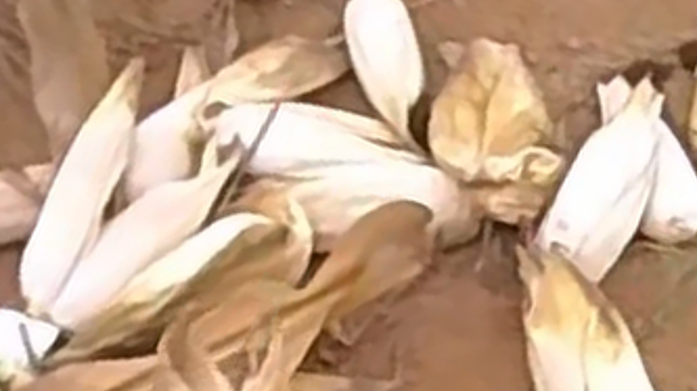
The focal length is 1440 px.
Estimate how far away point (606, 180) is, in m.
1.15
